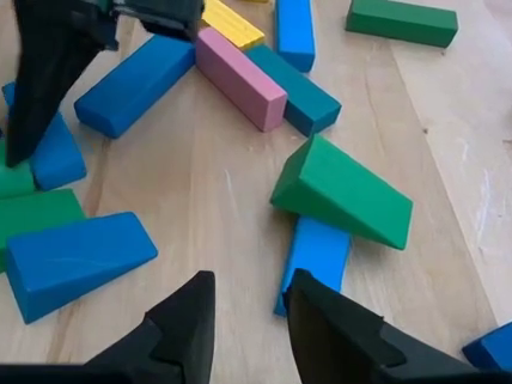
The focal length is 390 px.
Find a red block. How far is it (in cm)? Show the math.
Location: (232, 72)
Endpoints: (223, 94), (253, 64)
Size in the image = √((253 − 223)² + (94 − 64)²) = 42 px
Physical size ≈ 2.6 cm
Depth = focal length × physical size ÷ size in the image = 390 × 2.6 ÷ 42 = 24.1 cm
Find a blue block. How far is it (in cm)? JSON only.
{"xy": [121, 97], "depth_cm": 22.2}
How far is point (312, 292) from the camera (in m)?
0.089
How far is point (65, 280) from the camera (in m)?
0.160
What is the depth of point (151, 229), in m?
0.194
